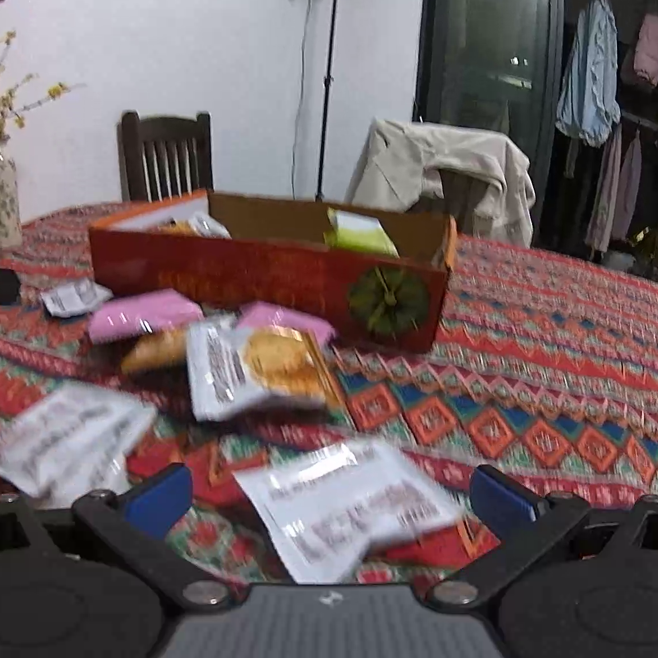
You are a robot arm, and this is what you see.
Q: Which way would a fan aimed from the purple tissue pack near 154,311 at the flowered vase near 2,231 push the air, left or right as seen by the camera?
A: left
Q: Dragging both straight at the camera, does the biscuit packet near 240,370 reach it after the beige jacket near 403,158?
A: no
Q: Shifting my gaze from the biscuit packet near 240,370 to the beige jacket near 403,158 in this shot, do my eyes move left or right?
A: right
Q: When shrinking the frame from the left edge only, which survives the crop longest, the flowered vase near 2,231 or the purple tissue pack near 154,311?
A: the purple tissue pack
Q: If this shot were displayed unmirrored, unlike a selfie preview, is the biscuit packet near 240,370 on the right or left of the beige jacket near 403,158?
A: left
